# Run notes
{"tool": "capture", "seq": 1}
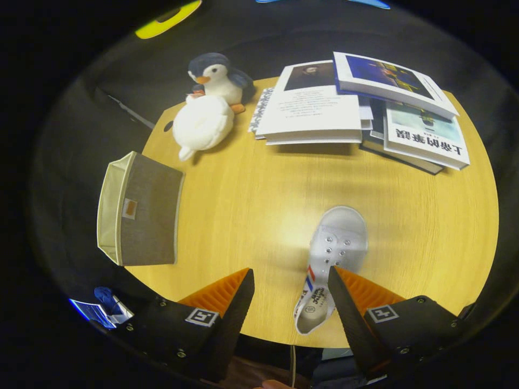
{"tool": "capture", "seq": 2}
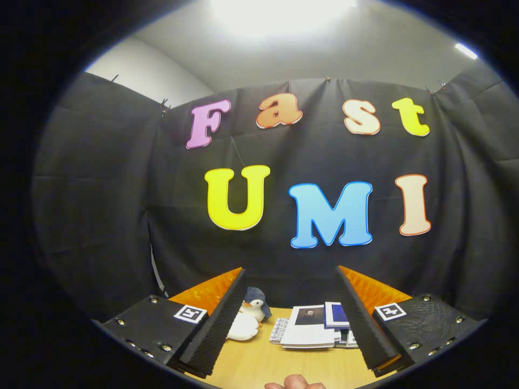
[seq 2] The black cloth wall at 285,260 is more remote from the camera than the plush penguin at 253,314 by 18.9 cm.
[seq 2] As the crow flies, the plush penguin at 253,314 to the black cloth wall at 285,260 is 30.0 cm.
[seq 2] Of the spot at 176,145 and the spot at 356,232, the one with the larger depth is the spot at 176,145.
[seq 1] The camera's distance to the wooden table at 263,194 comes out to 33.5 cm.
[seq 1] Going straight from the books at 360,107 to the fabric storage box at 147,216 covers 46.3 cm.
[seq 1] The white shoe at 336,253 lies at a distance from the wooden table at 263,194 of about 18.1 cm.
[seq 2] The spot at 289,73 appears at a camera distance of 121.2 cm.
